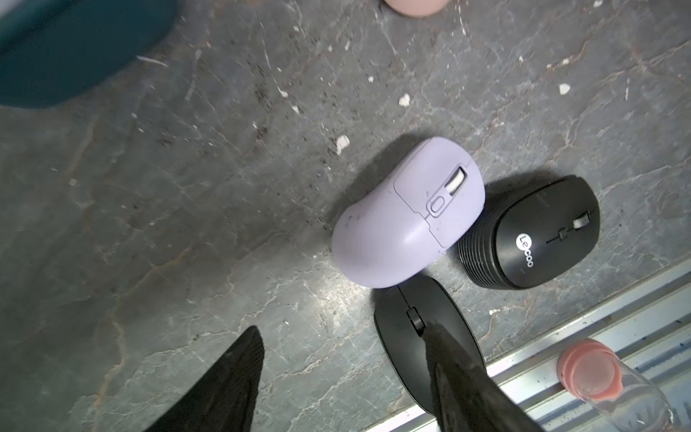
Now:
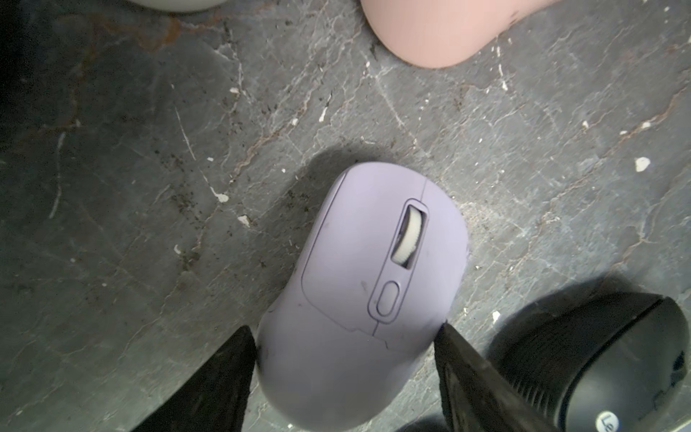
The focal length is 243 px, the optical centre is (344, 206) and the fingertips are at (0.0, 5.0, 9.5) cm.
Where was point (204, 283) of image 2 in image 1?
[268, 148]
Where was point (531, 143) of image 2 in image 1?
[483, 70]
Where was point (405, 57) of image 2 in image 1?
[399, 9]
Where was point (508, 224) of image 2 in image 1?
[467, 124]
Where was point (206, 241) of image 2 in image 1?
[272, 121]
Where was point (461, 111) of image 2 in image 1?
[435, 46]
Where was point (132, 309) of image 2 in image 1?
[225, 161]
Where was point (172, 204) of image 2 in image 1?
[255, 96]
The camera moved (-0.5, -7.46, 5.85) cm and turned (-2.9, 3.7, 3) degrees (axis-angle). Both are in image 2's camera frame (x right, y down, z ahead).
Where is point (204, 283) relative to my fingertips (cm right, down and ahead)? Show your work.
In image 1: (268, 148)
Lens distortion: small
Without the rotation = (268, 148) rotated by (2.9, -3.7, -3) degrees = (246, 138)
Disparity in y = 138 - 283 = -145 px
Pixels from centre = 138 - 206 = -68 px
Depth = (focal length · move down - pixels from centre · move ahead) / disparity = (243 · (-7.46) - (-68) · 5.85) / (-145) = (-1812.78 - (-397.8)) / (-145) = -1414.98 / (-145) = 9.8 cm
Right of the camera ≈ -5.6 cm
Down from the camera ≈ 2.9 cm
Offset = (right, down, depth) - fingertips = (-5.6, 2.9, 9.8) - (0.0, 5.0, 9.5) = (-5.6, -2.1, 0.3) cm
Would closing now pinch that exact spot? no
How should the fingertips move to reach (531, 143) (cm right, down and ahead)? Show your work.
In image 1: (483, 70)
Lens distortion: small, but non-square pixels can throw off triangulation
Estimated depth ≈ 11.1 cm
Right of the camera ≈ 8.6 cm
Down from the camera ≈ -2.7 cm
Offset = (right, down, depth) - fingertips = (8.6, -2.7, 11.1) - (0.0, 5.0, 9.5) = (8.6, -7.7, 1.6) cm
Would closing now pinch that exact spot? no
